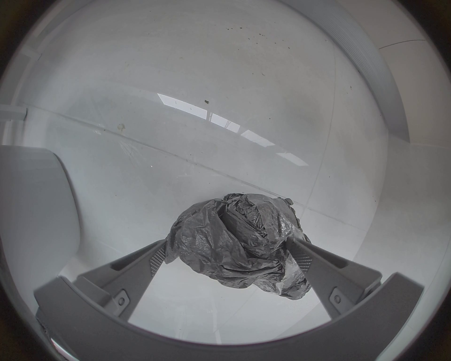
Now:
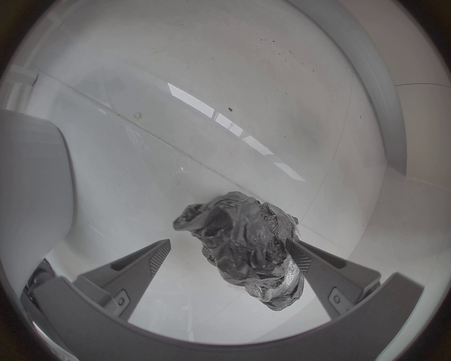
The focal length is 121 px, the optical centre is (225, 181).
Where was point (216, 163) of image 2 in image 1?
[203, 157]
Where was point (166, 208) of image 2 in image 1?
[162, 211]
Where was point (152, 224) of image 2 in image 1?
[152, 229]
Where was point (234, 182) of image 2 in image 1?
[225, 174]
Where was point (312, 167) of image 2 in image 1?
[308, 146]
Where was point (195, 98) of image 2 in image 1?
[171, 99]
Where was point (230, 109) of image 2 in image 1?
[207, 101]
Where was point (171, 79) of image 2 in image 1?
[146, 87]
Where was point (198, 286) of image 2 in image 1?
[209, 286]
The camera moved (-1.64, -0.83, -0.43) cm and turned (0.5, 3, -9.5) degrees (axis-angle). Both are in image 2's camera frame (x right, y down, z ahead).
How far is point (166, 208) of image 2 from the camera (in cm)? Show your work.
In image 1: (162, 211)
Lens distortion: too large to triangulate
Depth ≈ 12.6 cm
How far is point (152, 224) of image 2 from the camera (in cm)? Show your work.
In image 1: (152, 229)
Lens distortion: too large to triangulate
Depth ≈ 12.5 cm
